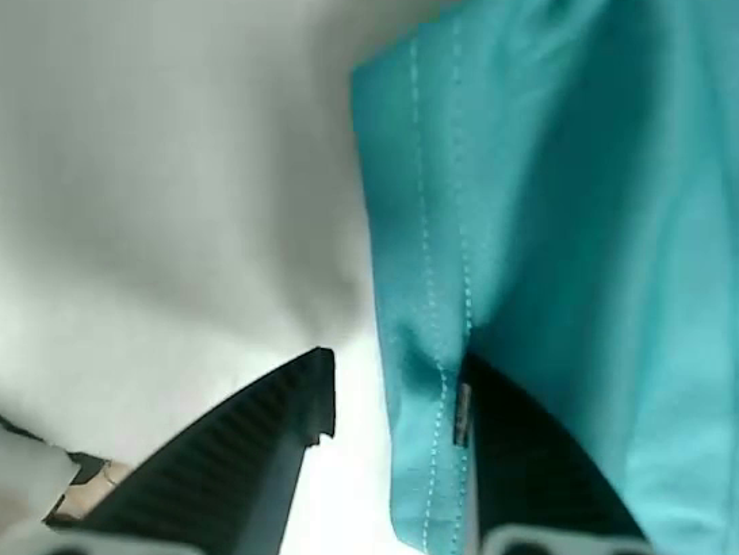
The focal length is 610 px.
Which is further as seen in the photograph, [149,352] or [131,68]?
[149,352]

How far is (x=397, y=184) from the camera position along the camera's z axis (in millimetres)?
95

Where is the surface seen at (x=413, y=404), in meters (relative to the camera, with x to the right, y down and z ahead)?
(0.008, 0.024, 0.116)

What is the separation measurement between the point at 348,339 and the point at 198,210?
1.36 inches

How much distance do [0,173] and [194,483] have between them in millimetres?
63

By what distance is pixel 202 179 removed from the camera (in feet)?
0.324

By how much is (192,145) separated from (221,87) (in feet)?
0.036

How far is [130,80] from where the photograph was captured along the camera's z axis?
9.2cm

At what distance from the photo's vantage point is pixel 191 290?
0.365ft

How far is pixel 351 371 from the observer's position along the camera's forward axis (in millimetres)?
115

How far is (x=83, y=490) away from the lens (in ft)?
0.484

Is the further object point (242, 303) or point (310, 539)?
point (310, 539)

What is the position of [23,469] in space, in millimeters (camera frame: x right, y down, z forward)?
(-76, 42, 133)

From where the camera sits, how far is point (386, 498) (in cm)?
13.4

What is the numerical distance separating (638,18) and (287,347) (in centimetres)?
7.7

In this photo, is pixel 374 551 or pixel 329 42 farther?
pixel 374 551

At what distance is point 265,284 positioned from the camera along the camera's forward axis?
0.353ft

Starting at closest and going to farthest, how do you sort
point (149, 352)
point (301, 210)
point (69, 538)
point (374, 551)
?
point (69, 538)
point (301, 210)
point (149, 352)
point (374, 551)

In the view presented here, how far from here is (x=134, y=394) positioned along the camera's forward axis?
0.128 metres

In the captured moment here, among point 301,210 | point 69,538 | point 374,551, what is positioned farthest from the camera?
point 374,551

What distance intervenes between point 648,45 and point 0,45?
0.094 meters

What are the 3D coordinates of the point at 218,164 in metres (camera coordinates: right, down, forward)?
(-0.024, -0.018, 0.097)

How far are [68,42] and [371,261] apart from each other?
2.21 inches
